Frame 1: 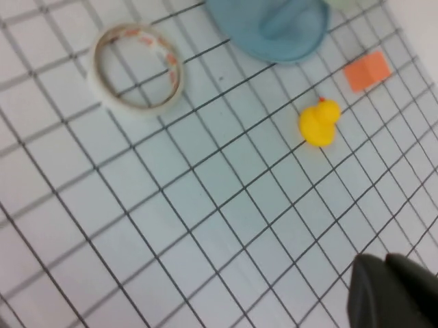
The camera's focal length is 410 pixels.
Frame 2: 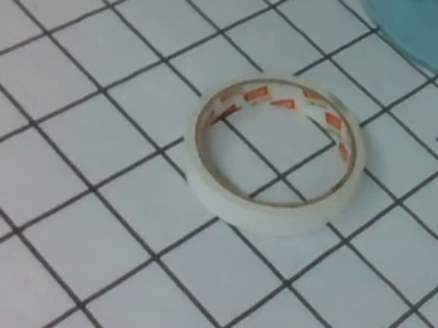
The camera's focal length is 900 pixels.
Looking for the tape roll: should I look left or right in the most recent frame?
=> right
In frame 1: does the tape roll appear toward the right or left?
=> left
